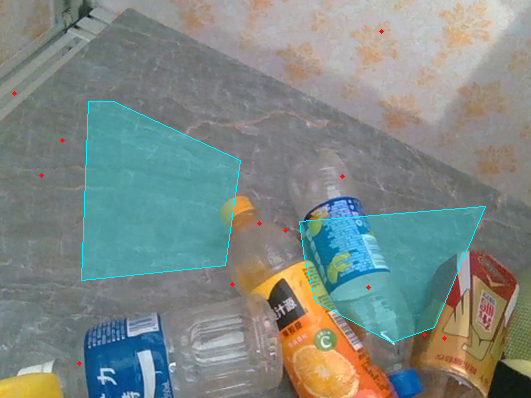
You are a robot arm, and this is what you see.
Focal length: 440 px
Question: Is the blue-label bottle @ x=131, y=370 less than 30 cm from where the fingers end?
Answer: Yes

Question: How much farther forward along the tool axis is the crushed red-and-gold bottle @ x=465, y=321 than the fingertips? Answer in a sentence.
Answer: The crushed red-and-gold bottle @ x=465, y=321 is 22.0 cm ahead.

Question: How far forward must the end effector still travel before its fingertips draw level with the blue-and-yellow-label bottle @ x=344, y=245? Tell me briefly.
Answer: 25.7 cm in the pointing direction.

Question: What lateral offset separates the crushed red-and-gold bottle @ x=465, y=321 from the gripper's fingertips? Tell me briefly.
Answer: For the crushed red-and-gold bottle @ x=465, y=321: 15.8 cm to the right.

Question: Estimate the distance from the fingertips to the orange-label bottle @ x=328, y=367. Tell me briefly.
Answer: About 22.1 cm straight-line.

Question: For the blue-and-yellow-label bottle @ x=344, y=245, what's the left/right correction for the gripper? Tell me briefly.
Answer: Something like 5.9 cm to the right.

